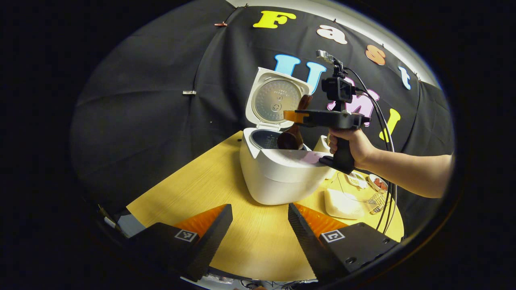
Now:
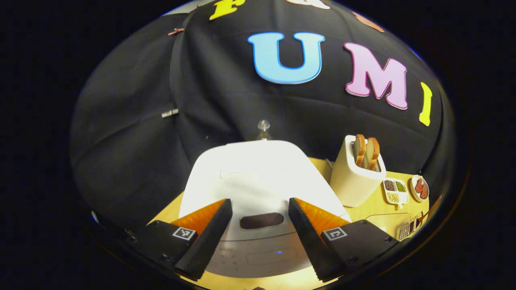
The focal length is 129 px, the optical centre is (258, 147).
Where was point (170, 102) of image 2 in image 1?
[191, 84]
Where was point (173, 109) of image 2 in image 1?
[192, 90]
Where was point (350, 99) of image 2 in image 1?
[326, 114]
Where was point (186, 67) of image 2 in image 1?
[217, 61]
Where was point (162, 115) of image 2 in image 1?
[183, 92]
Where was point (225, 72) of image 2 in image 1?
[249, 76]
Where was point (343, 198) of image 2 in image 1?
hidden
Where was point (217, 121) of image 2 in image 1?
[227, 109]
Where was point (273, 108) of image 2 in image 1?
hidden
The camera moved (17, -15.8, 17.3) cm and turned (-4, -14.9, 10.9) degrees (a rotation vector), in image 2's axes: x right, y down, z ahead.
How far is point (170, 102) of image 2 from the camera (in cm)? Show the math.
Match in image 1: (191, 84)
Lens distortion: too large to triangulate
Depth by eye ≈ 59.3 cm
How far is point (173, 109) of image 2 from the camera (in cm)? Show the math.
Match in image 1: (192, 90)
Lens distortion: too large to triangulate
Depth by eye ≈ 62.0 cm
